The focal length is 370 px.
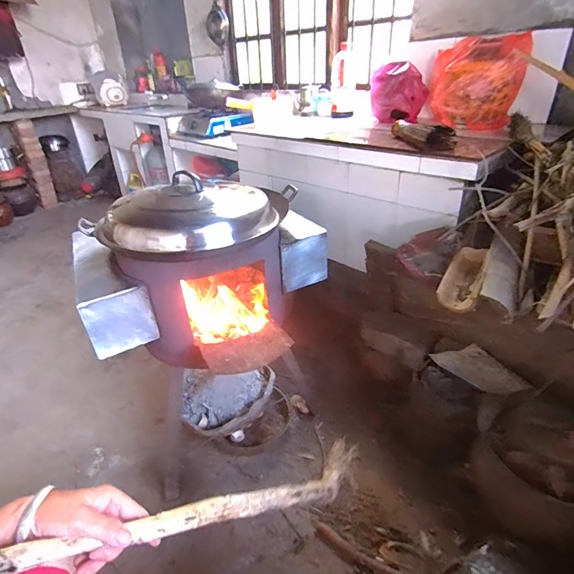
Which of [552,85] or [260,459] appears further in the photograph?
[552,85]

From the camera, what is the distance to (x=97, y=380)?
1.37 meters

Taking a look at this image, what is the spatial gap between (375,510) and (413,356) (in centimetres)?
43.4

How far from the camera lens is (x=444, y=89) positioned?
1245 mm

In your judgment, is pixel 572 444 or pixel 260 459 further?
pixel 260 459

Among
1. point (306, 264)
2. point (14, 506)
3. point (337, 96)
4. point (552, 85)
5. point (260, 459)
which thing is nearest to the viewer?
point (14, 506)

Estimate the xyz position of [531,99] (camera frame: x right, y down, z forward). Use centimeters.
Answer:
(83.6, -64.5, 127.5)

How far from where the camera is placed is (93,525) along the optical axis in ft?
1.24

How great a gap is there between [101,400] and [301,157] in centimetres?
115.7

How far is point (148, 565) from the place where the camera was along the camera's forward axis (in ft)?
2.73

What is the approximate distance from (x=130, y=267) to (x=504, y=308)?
0.77 meters

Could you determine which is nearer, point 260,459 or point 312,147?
point 260,459

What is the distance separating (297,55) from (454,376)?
1848 mm

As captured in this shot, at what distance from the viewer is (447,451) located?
1.04 m

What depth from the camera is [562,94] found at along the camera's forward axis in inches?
48.88

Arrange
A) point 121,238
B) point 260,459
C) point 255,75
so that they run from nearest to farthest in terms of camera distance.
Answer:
point 121,238 < point 260,459 < point 255,75

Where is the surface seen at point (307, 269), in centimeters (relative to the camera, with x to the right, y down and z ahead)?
(5.0, -4.7, 93.3)

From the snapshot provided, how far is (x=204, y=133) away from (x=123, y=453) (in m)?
1.71

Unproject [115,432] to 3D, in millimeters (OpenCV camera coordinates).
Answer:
(-549, 460, 1186)

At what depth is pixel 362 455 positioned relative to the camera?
1106 millimetres

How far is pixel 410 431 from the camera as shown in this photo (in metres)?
1.10

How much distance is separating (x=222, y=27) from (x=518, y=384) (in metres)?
2.38

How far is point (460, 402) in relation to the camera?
3.441ft
